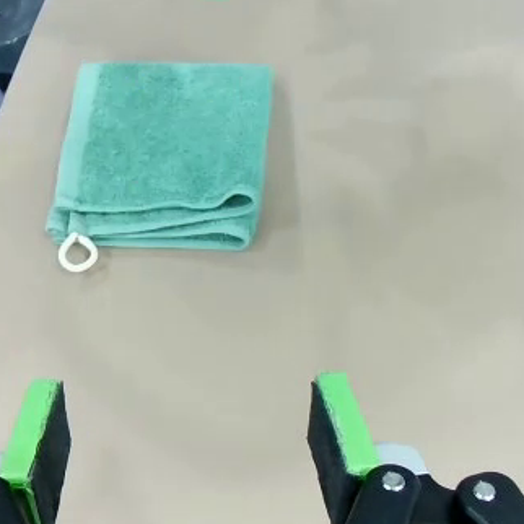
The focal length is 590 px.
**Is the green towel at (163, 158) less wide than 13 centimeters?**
No.

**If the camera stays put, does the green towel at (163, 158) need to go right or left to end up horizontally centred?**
Right.

